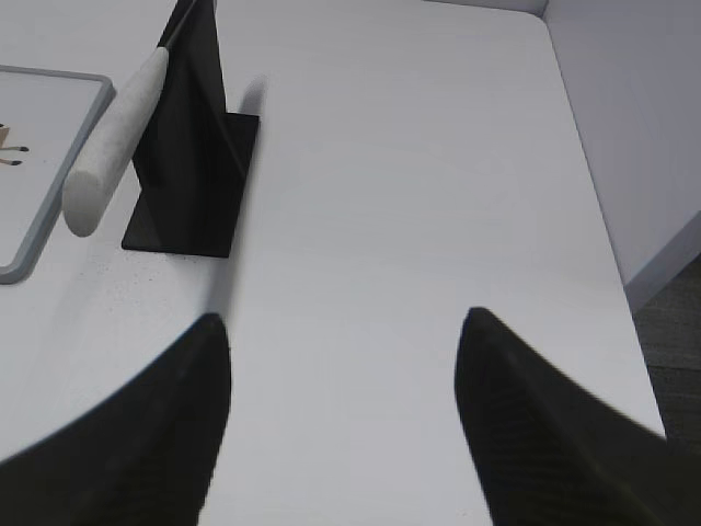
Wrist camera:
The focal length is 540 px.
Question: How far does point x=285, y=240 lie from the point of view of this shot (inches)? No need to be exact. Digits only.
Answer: 16

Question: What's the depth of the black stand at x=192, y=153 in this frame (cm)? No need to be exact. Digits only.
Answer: 39

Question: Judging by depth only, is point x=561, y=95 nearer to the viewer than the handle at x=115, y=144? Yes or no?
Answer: no

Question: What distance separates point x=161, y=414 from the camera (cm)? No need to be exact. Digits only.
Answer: 8

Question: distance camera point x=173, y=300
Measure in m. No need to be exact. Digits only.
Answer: 0.38

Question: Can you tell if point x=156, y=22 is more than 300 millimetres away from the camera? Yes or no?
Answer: yes

